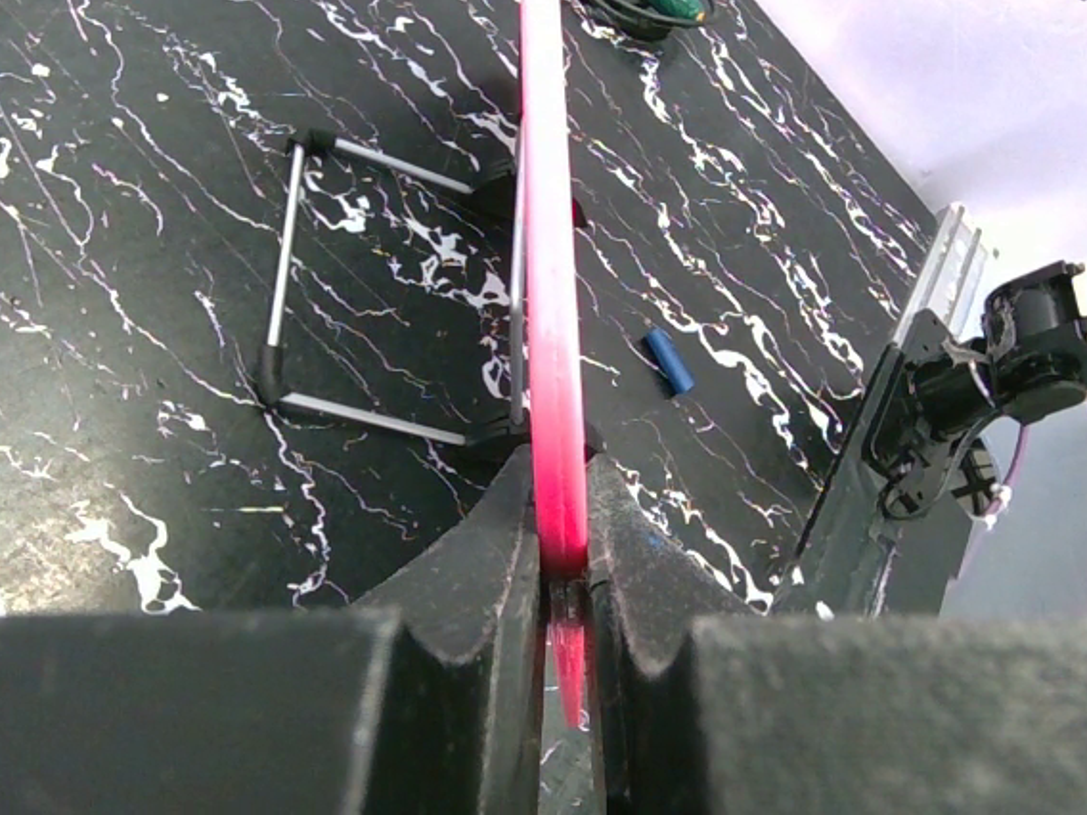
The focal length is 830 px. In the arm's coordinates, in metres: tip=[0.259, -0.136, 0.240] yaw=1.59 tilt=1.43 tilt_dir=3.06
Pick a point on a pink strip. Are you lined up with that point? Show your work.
Pink strip: at (542, 144)
Where the gripper would land if it went straight down: (233, 655)
Offset right in the image: about -0.035 m (measured parallel to the ground, though from here the point appears right of the landing spot)
Offset up in the image: about 0.019 m
Image right, in the arm's axes = (cos(yaw), sin(yaw)) = (cos(1.59), sin(1.59)) = (-0.019, 1.000)
Image up, in the arm's axes = (-sin(yaw), cos(yaw)) = (-1.000, -0.019)
Move = offset right * image right + offset up * image up = -0.035 * (-0.019, 1.000) + 0.019 * (-1.000, -0.019) = (-0.018, -0.035) m
Goal = tip + move = (0.259, -0.136) + (-0.018, -0.035) = (0.241, -0.171) m
Distance to move = sqrt((-0.018)^2 + (-0.035)^2) = 0.039 m
Lined up (within 0.02 m)? 0.039 >= 0.02, so no
